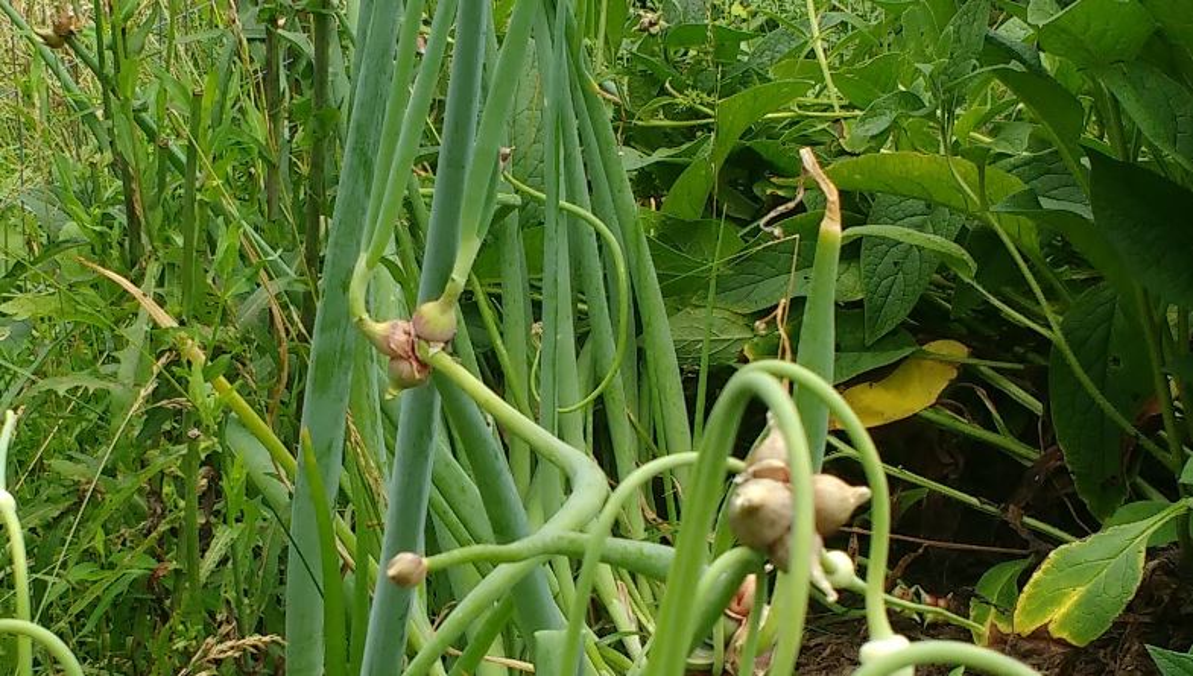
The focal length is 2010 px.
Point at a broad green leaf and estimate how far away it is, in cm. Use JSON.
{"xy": [1113, 379], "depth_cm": 147.8}
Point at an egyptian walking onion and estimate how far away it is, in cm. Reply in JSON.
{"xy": [775, 508], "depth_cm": 66.6}
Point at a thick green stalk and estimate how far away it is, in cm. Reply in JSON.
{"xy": [637, 271], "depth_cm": 125.4}
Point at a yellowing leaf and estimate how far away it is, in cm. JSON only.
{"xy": [1088, 581], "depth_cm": 125.0}
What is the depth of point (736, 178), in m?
1.754
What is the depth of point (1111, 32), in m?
1.294
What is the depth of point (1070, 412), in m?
1.450
